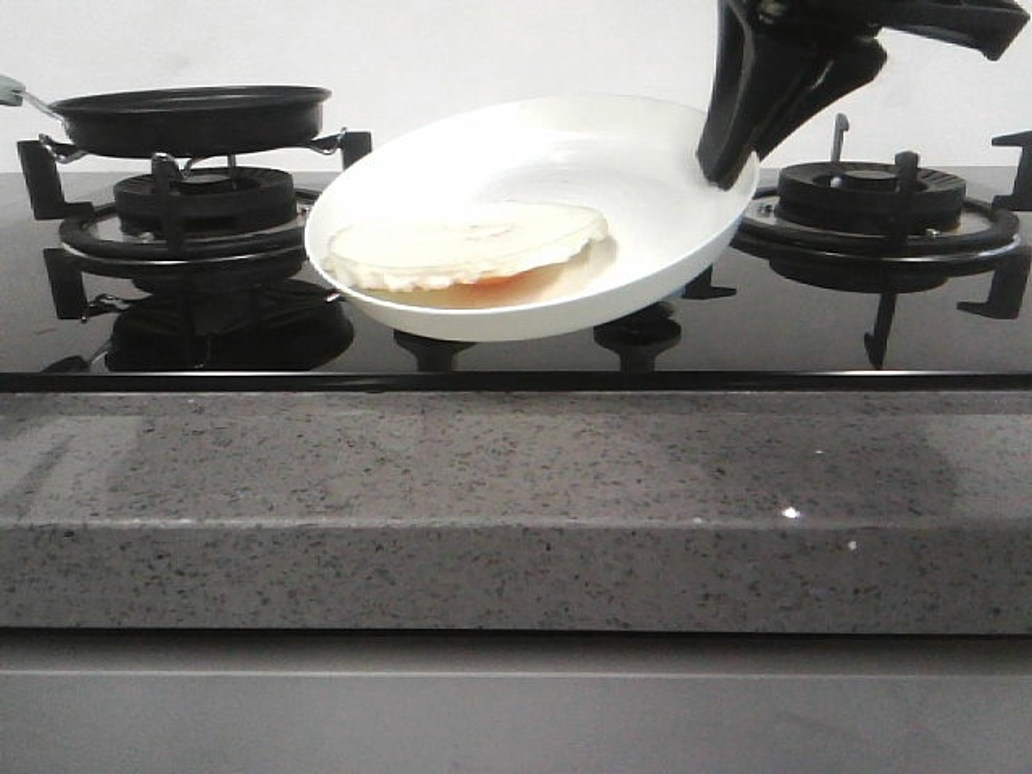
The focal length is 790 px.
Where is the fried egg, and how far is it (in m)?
(529, 249), 0.267 m
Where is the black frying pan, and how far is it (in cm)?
(157, 121), 43.0 cm
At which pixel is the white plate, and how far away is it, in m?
(536, 215), 0.551 m
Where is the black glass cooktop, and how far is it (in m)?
(745, 334), 0.488 m
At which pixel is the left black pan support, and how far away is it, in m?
(102, 252), 0.457 m
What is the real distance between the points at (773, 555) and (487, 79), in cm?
63.2
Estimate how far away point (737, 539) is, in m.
0.231
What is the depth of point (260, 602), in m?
0.243
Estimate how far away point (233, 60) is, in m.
0.754
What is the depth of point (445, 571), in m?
0.237
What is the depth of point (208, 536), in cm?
23.4
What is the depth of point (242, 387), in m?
0.312
